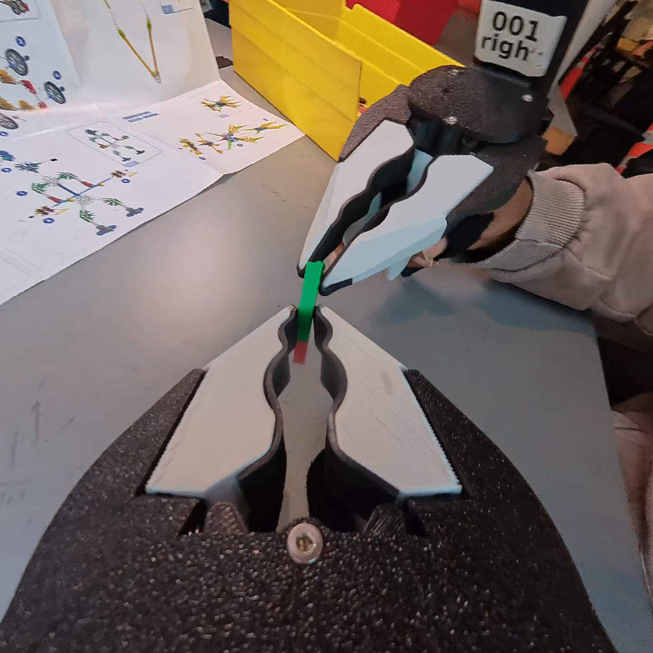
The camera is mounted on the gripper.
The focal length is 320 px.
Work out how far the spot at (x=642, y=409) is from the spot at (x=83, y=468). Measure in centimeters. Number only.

42.6

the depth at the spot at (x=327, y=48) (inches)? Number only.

13.9

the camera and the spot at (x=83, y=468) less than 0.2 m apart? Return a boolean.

true

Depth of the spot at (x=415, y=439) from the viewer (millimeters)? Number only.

75

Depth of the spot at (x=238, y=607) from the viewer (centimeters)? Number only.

4.2

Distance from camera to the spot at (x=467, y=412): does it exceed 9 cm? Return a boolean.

true

